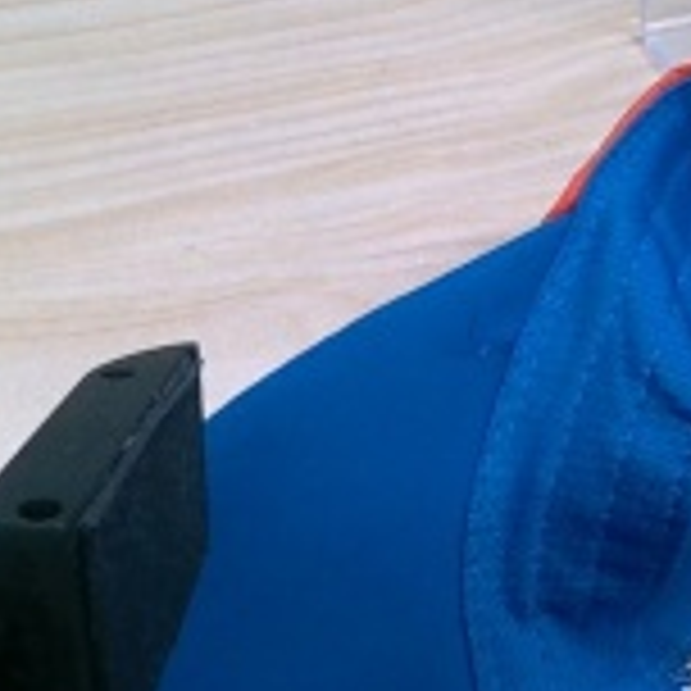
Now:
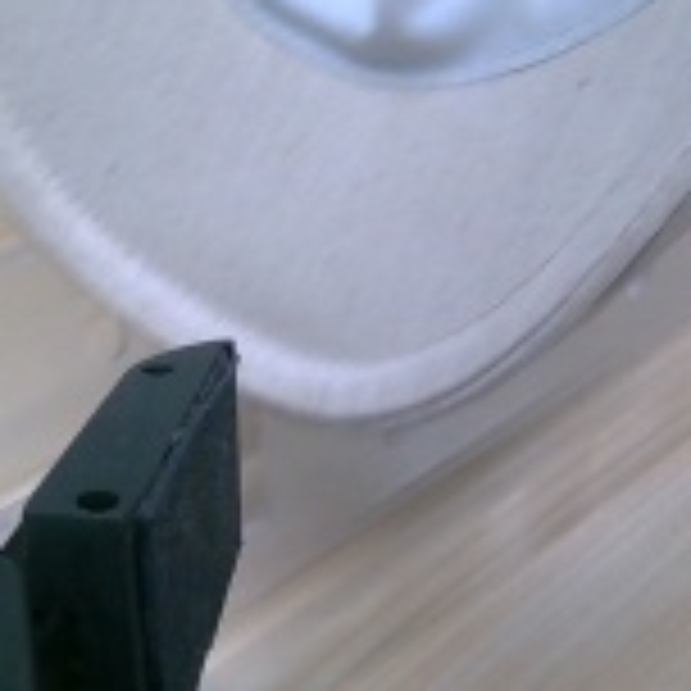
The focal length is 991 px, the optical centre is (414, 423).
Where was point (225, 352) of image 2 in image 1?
on the gripper
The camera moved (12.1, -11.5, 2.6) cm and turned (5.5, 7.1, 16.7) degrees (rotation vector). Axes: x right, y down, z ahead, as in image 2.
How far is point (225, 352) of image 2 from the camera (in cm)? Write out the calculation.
Match in image 1: it moves with the camera, so can't triangulate
Estimated depth ≈ 11.0 cm
